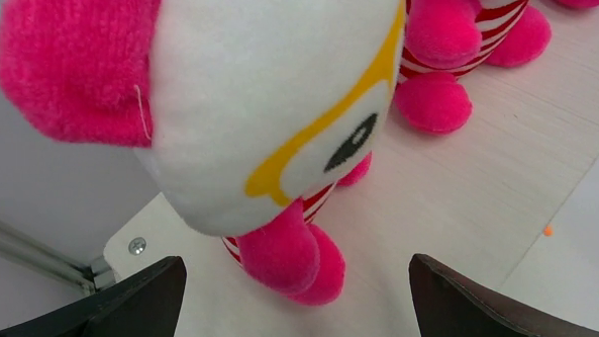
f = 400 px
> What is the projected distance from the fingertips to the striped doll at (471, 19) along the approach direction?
10.8 cm more.
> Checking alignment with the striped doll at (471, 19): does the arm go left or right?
Right!
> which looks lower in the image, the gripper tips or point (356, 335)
Point (356, 335) is lower in the image.
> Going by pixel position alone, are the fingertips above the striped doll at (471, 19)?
No.
